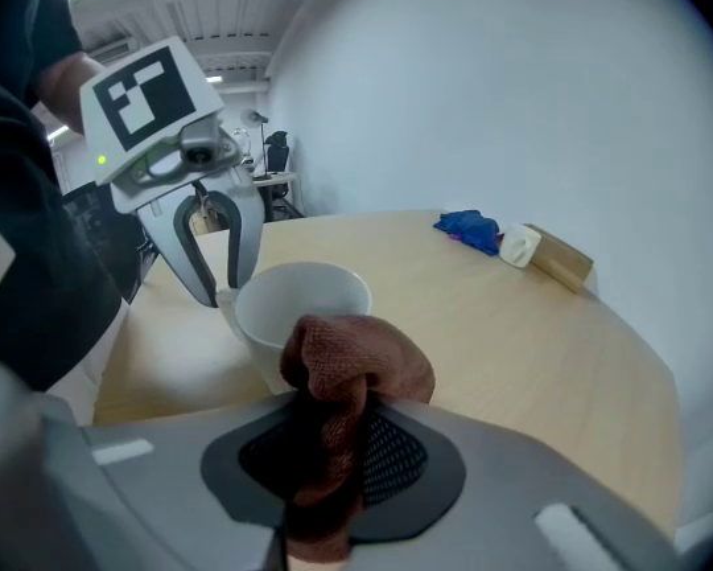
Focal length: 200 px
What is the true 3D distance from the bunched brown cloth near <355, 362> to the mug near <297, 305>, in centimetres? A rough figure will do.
9cm
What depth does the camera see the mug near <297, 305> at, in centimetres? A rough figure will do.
16cm
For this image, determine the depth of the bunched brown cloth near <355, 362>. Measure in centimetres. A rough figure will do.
9cm
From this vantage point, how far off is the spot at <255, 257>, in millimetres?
160mm
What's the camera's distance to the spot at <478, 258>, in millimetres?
451mm
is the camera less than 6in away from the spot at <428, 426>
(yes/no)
yes
